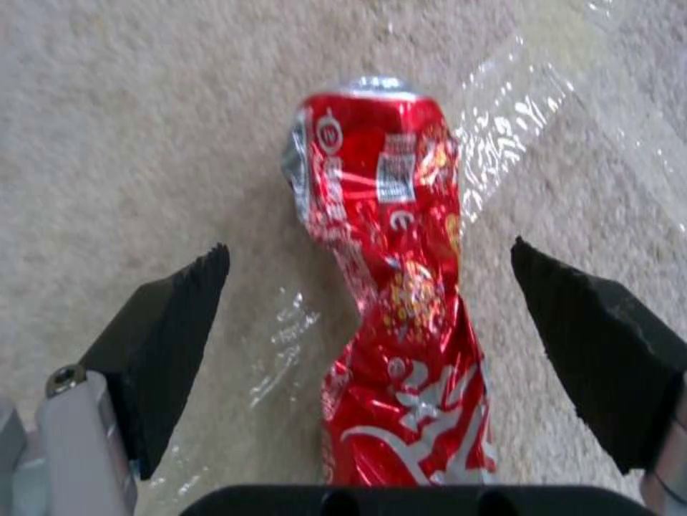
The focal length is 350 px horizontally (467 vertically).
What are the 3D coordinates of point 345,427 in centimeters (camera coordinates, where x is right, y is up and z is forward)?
(0.0, -3.9, 10.6)

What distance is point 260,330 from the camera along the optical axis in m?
0.129

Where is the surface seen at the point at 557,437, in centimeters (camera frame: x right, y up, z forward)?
(8.7, -5.6, 14.3)

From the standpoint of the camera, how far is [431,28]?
0.173 metres

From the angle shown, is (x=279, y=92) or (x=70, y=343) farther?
(x=279, y=92)

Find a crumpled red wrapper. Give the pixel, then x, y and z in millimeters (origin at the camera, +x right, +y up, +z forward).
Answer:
[398, 287], at (16, -7, 106)

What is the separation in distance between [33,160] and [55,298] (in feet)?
0.133

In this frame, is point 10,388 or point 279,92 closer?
point 10,388

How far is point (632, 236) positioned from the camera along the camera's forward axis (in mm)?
171

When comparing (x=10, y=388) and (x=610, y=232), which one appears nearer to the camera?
(x=10, y=388)

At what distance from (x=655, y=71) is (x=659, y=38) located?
0.062 feet

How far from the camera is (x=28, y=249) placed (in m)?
0.120

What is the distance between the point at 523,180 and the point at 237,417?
0.147m

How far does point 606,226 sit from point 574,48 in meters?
0.077

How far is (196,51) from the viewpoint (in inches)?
5.79

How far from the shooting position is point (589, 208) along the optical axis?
6.67 inches

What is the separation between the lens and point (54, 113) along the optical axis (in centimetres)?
13.1

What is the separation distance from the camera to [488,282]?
15.1cm
